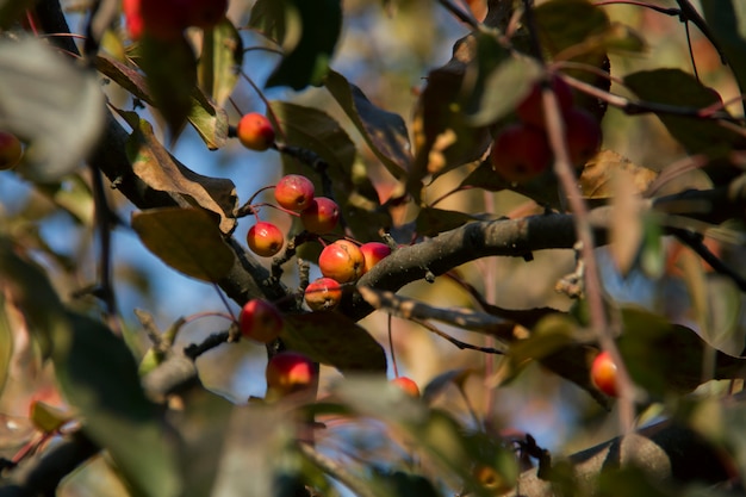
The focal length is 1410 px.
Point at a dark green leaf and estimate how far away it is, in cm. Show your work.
Location: (198, 101)
Edge pixels: (97, 60), (227, 131)
Size in the image = sqrt((227 - 97)^2 + (131 - 60)^2) = 148 px
Physical size ≈ 4.7 cm
Distance = focal length * physical size / size in the image = 1410 * 4.7 / 148 = 44.8 cm
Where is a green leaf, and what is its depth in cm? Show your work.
Location: (337, 161)
Edge pixels: (281, 101), (378, 238)
Size in the image = sqrt((378 - 281)^2 + (238 - 101)^2) = 168 px
Physical size ≈ 6.2 cm
Distance = focal length * physical size / size in the image = 1410 * 6.2 / 168 = 52.0 cm
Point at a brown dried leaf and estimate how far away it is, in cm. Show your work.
Location: (178, 174)
Edge pixels: (124, 116), (235, 219)
Size in the image = sqrt((235 - 124)^2 + (219 - 116)^2) = 151 px
Physical size ≈ 4.7 cm
Distance = focal length * physical size / size in the image = 1410 * 4.7 / 151 = 43.9 cm
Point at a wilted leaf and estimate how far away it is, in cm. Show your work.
Location: (445, 122)
Edge pixels: (417, 200), (462, 38)
Size in the image = sqrt((462 - 417)^2 + (200 - 38)^2) = 168 px
Physical size ≈ 4.4 cm
Distance = focal length * physical size / size in the image = 1410 * 4.4 / 168 = 36.9 cm
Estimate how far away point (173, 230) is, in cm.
37.9
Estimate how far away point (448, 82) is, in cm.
37.2
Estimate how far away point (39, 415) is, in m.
0.368
